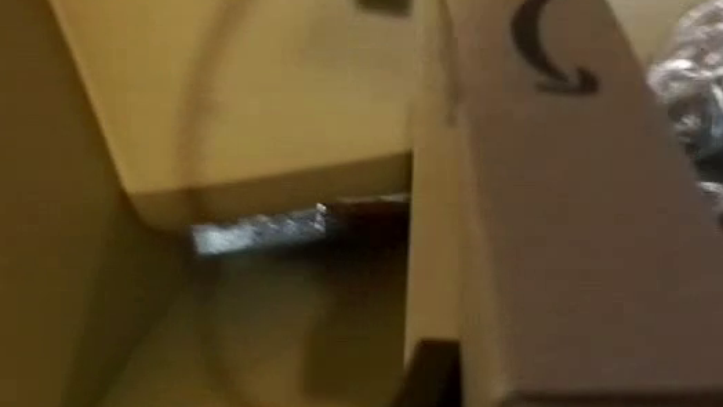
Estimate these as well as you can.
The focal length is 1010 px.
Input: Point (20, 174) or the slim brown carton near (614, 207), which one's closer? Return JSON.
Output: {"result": "slim brown carton near (614, 207)"}
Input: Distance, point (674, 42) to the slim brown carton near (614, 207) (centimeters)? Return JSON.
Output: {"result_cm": 48.5}
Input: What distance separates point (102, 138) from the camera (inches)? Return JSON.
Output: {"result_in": 27.1}
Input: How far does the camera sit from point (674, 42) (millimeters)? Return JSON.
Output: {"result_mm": 566}
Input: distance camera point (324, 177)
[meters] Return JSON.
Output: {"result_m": 0.663}
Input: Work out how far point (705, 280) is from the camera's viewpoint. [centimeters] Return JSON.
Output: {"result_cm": 9.9}
